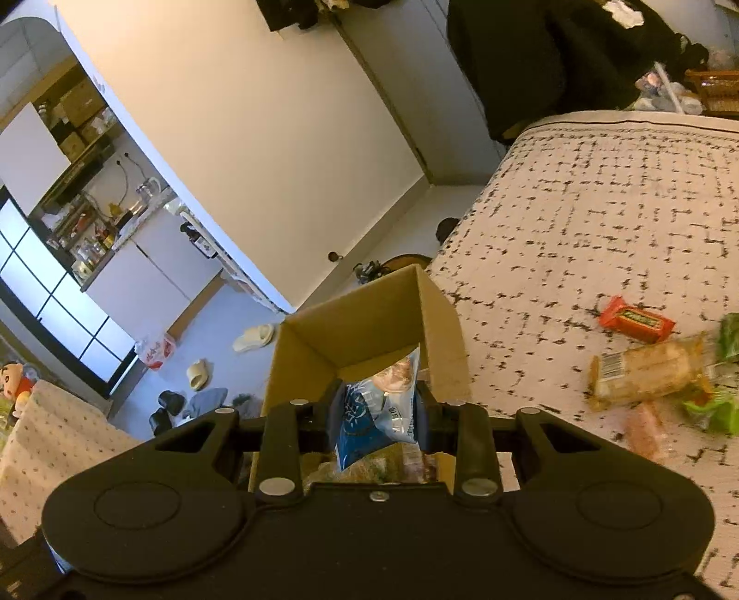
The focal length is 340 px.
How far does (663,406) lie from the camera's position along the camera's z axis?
0.171 metres

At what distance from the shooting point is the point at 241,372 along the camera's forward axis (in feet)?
4.301

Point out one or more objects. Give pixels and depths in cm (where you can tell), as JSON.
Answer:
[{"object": "clear-wrapped cake", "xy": [647, 369]}, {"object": "box", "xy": [365, 323], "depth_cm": 31.8}, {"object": "patterned bed cover", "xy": [601, 222], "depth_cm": 30.8}, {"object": "blue snack packet", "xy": [374, 411]}, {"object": "red bar", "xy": [635, 320], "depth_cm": 21.6}]

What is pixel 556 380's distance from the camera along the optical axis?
0.797 ft

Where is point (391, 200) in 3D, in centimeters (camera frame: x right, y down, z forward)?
(5.5, -45.4, 146.9)

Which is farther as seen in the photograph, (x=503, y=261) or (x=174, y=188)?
(x=174, y=188)

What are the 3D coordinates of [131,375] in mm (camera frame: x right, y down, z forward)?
(-1848, 531, 2055)

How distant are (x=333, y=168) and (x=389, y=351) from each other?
1.101 meters

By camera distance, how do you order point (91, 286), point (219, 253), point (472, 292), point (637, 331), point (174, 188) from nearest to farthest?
point (637, 331) → point (472, 292) → point (174, 188) → point (219, 253) → point (91, 286)

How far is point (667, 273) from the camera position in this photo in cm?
23.0

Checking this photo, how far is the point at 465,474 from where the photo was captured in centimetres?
6.0

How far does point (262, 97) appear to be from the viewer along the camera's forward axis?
40.00 inches

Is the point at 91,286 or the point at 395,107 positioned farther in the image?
the point at 91,286

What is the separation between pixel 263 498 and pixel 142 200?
2692 mm

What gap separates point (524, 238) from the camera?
1.195 feet

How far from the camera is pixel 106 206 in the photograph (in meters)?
1.877

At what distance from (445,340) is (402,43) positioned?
1.272 metres

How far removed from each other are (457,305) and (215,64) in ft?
3.819
